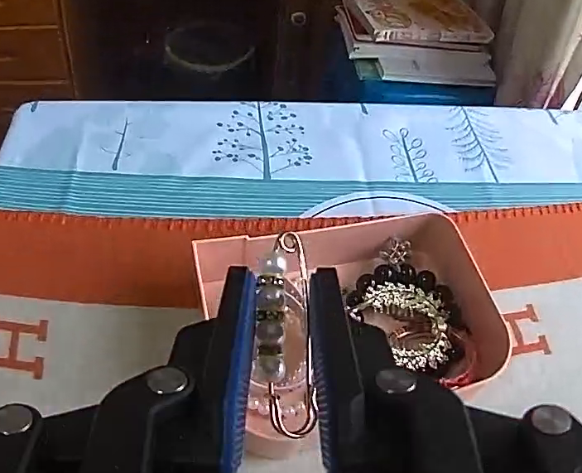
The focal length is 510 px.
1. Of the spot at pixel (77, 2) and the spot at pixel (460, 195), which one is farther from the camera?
the spot at pixel (77, 2)
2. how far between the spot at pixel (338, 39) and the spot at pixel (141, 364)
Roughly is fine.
80 cm
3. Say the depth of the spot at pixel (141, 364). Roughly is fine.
31 cm
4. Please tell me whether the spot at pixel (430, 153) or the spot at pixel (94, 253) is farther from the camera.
the spot at pixel (430, 153)
